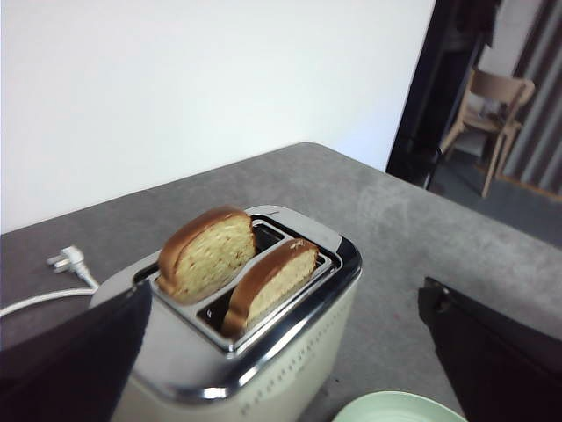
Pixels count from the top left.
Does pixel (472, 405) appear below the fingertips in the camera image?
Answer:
Yes.
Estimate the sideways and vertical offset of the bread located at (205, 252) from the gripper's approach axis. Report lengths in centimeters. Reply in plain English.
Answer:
In the gripper's frame, pointing the fingers straight at the bread located at (205, 252) calls for a shift of 7.4 cm left and 8.8 cm down.
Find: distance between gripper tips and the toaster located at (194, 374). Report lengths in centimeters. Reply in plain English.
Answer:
The distance separating the toaster located at (194, 374) from the fingertips is 18.5 cm.
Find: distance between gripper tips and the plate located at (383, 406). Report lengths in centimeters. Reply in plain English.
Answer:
The distance separating the plate located at (383, 406) from the fingertips is 40.0 cm.
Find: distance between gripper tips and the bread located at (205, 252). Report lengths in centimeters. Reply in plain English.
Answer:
The distance separating the bread located at (205, 252) from the fingertips is 24.3 cm.
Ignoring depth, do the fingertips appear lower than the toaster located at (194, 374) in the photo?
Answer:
No.
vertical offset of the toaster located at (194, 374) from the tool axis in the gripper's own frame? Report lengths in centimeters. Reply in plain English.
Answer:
In the tool frame, the vertical correction needed to align with the toaster located at (194, 374) is 13.0 cm down.
